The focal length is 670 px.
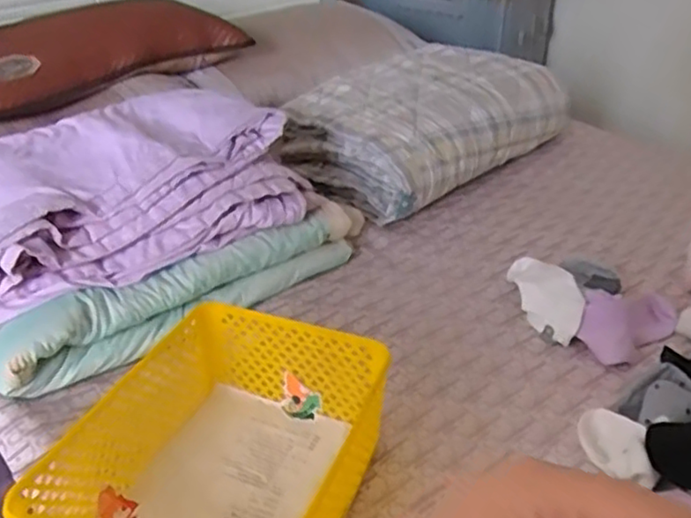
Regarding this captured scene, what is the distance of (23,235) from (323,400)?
388 mm

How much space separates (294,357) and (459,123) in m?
0.514

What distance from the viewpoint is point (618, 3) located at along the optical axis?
5.305 ft

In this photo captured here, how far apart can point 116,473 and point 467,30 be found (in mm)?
1315

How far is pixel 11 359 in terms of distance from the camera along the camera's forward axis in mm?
674

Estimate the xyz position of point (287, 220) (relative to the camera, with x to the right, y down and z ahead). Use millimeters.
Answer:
(-73, -49, 848)

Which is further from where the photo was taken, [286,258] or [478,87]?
[478,87]

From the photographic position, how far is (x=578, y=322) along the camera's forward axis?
751mm

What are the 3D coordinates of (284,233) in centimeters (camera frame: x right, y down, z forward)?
(-7.9, -3.2, 86.1)

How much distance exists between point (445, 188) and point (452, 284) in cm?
19.4

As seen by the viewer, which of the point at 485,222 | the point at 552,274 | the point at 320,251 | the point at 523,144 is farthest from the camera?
the point at 523,144

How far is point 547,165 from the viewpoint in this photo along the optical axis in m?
1.130

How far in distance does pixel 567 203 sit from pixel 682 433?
50.0 cm

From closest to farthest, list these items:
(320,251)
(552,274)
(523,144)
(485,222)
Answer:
(552,274)
(320,251)
(485,222)
(523,144)

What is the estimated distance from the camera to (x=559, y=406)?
2.254ft

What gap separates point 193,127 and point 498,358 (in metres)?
0.496

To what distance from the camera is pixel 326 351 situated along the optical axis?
639mm

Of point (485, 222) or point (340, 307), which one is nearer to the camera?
point (340, 307)

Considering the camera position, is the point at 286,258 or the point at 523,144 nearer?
the point at 286,258

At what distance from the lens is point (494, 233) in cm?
97.1

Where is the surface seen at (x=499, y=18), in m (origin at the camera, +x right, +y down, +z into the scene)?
(0.341, -0.532, 1.482)

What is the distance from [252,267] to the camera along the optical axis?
2.728ft

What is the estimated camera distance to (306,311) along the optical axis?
32.82 inches
